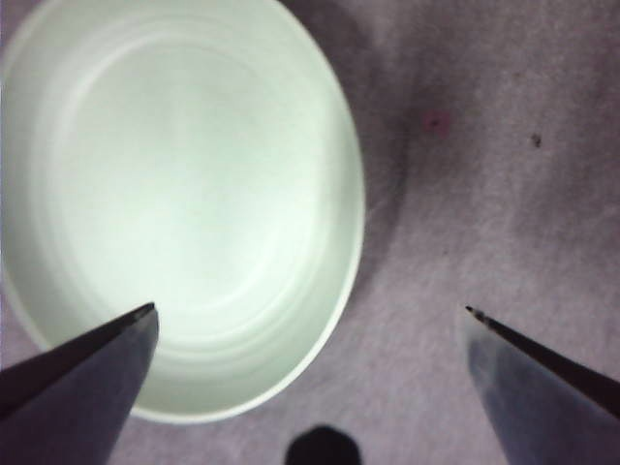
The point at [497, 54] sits 16.5 cm from the camera.
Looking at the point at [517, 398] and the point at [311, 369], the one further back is the point at [311, 369].
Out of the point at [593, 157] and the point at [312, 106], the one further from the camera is the point at [312, 106].
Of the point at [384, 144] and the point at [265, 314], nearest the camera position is the point at [384, 144].
